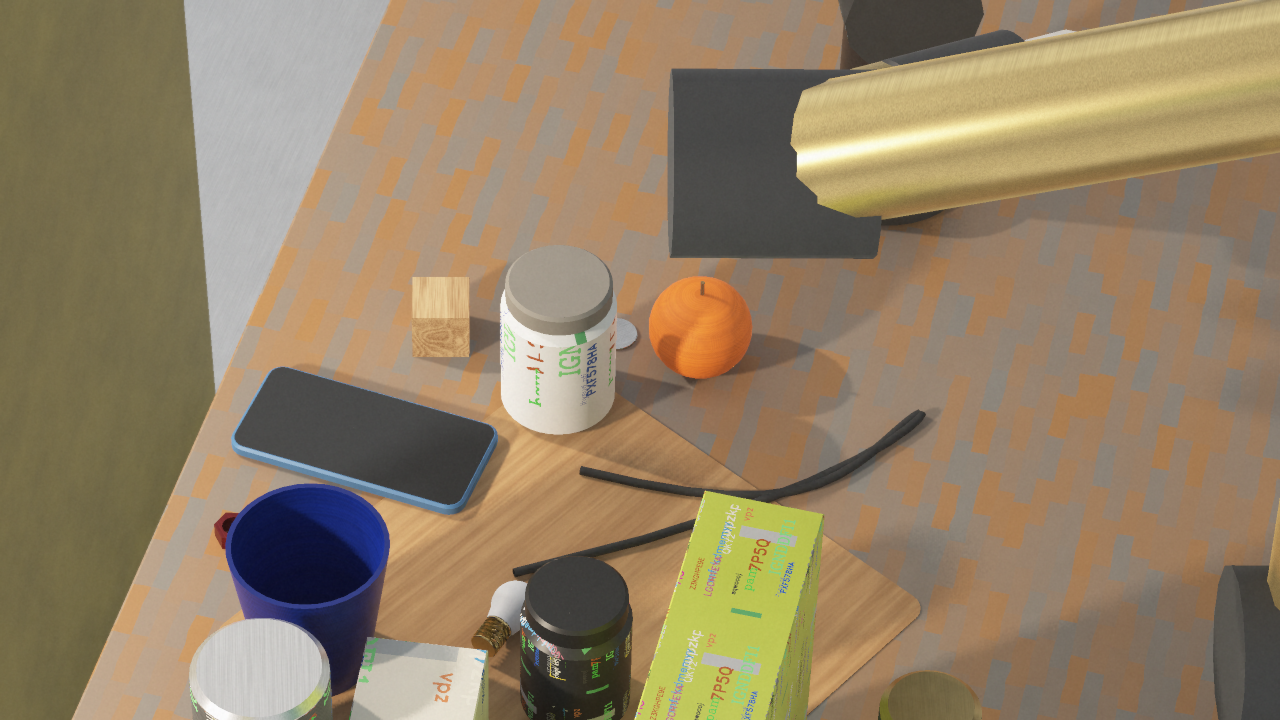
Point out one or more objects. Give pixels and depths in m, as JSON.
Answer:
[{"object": "cup", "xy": [313, 567], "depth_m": 2.236}, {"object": "jar", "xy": [575, 642], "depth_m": 2.141}]

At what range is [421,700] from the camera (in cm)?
213.0

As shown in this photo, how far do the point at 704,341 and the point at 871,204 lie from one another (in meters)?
0.425

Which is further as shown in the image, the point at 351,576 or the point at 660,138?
the point at 660,138

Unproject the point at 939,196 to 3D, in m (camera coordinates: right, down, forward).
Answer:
(0.145, -0.079, 1.924)

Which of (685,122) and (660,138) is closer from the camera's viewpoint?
(685,122)

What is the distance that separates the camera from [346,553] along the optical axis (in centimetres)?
222.3

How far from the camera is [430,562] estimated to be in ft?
7.511

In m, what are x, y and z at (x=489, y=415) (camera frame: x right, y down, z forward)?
(-0.089, 0.033, 2.369)

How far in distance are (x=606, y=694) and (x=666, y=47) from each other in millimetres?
567

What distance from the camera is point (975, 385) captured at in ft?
7.857

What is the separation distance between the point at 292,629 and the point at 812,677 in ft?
1.016

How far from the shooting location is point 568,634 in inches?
84.13

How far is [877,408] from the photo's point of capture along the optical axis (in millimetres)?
2380

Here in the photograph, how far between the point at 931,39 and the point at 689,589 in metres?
0.513

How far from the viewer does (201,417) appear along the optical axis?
10.865 ft

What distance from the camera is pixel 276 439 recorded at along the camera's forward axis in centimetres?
234.0

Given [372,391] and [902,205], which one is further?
[372,391]
